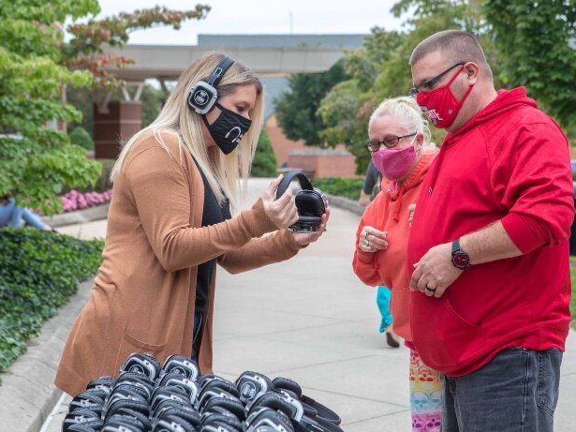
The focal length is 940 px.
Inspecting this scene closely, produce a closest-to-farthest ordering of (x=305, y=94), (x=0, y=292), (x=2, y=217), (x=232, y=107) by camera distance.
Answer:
1. (x=232, y=107)
2. (x=0, y=292)
3. (x=2, y=217)
4. (x=305, y=94)

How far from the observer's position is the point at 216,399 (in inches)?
102

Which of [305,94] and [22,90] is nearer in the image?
[22,90]

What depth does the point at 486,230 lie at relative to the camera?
2.81m

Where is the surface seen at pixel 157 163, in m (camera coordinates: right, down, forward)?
(-0.44, -0.18, 3.20)

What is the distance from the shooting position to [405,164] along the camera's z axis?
4186 mm

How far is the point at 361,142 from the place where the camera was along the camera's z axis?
30246 millimetres

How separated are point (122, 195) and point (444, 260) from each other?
1163mm

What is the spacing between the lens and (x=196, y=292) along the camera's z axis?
136 inches

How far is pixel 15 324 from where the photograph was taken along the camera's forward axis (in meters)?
7.75

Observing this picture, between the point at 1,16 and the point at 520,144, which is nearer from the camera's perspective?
the point at 520,144

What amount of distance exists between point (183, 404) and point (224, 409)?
114mm

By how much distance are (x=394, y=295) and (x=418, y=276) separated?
1.19 metres

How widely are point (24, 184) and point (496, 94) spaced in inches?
285

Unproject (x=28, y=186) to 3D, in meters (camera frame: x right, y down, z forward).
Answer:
(-2.60, -0.29, 9.55)

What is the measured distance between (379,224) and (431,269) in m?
1.40

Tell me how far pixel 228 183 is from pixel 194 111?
14.2 inches

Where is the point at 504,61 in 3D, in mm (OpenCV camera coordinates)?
(3177, -2269, 13783)

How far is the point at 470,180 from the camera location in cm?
292

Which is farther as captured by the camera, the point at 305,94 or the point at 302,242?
the point at 305,94

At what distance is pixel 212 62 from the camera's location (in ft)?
11.3

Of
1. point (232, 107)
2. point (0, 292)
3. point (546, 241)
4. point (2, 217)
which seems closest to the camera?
point (546, 241)

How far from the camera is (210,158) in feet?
11.8
